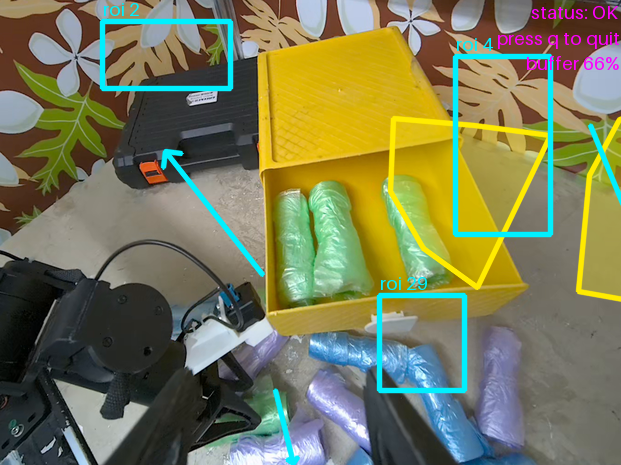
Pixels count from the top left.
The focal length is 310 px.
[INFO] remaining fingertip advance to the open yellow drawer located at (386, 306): 11.6 cm
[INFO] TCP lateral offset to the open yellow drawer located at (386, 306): 8.0 cm right
